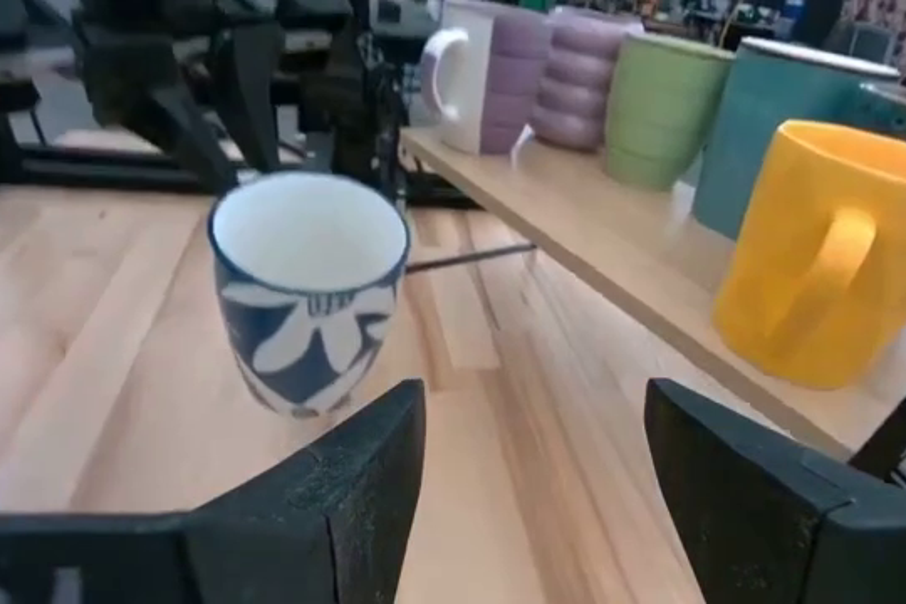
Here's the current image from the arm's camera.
If this photo were mirrored by mistake, on which side of the blue-patterned white mug at (x=306, y=232) would the purple mug at (x=485, y=52) appear, right or left?
left
If a perception system reported the teal mug at (x=791, y=83)'s side relative to the gripper in the camera view without error, which side would it report, right or left?
right
Would a hand coming straight in from the left edge of the frame pass the purple mug at (x=485, y=52)'s horizontal position before reaching the blue-patterned white mug at (x=306, y=232)'s?
no
Judging sizes from this photo as if everything were the same distance away, would you overestimate or underestimate the size of the blue-patterned white mug at (x=306, y=232) relative to the purple mug at (x=485, y=52)?
overestimate
To centre the teal mug at (x=791, y=83) in the next shot, should the wrist yaw left or right?
right
Sliding the camera sideways to centre the handle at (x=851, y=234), which way should it move, right or left?
right
